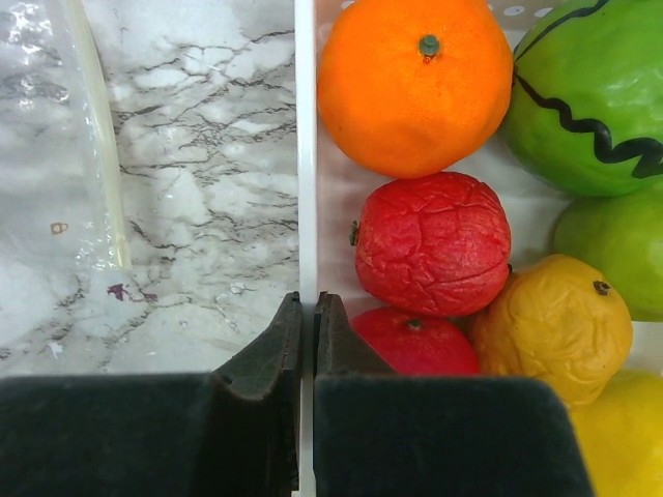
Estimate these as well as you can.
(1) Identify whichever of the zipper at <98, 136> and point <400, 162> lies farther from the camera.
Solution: The zipper at <98, 136>.
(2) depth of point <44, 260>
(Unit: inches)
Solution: About 8.0 in.
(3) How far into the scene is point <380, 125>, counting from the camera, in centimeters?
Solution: About 13.7 cm.
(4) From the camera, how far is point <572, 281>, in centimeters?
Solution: About 15.8 cm.
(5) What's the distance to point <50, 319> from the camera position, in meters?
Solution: About 0.210 m.
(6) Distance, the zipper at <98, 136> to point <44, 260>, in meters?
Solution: About 0.070 m.
